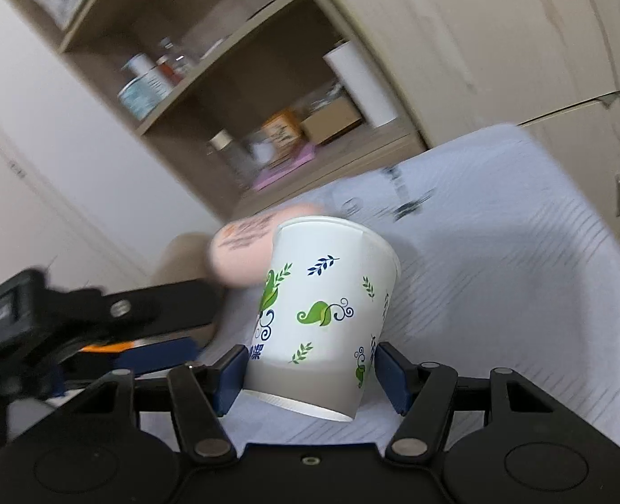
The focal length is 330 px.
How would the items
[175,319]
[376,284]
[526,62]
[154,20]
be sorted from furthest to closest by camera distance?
[154,20], [526,62], [376,284], [175,319]

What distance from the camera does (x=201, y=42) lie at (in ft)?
2.414

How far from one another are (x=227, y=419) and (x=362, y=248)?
0.164 m

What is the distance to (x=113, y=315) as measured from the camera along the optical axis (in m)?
0.094

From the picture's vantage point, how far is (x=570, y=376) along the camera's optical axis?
104mm

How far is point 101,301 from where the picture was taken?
93mm

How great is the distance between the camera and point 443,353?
155 mm

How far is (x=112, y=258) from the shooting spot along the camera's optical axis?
1392mm

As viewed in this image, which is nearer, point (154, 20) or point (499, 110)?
point (499, 110)

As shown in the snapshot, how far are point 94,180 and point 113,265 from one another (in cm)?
42.0

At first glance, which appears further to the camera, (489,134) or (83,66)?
(83,66)

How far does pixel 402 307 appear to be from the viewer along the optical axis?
7.58 inches

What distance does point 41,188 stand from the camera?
1.139 metres

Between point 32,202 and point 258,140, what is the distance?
1117 millimetres

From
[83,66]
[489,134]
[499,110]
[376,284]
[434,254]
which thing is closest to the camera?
[376,284]

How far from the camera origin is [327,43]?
0.712m

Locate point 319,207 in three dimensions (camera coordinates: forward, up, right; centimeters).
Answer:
(24.9, 3.3, 0.7)

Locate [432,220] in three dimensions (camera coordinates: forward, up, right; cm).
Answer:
(22.9, 2.4, 8.8)

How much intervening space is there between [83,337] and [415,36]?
517 millimetres

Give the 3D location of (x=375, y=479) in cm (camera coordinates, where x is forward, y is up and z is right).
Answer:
(4.7, -3.9, 1.1)

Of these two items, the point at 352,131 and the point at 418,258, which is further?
the point at 352,131

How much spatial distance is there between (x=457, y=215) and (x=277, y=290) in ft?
0.488

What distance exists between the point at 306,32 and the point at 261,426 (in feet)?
2.730
